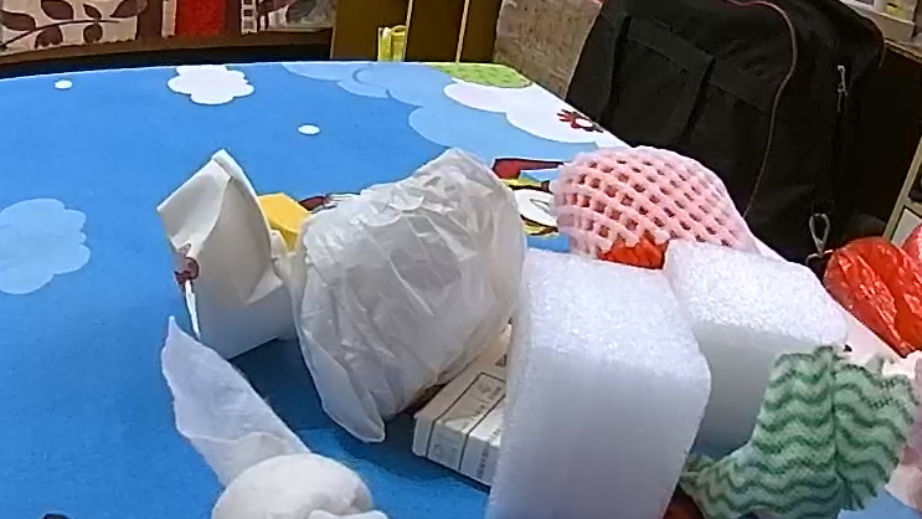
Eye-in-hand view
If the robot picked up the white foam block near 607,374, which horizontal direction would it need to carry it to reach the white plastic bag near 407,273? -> left
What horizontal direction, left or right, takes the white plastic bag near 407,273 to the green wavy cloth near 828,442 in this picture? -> right
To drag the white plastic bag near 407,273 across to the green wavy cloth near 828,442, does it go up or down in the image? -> down
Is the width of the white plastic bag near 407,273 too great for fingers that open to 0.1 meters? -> nope
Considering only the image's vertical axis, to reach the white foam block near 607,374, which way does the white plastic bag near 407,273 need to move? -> down
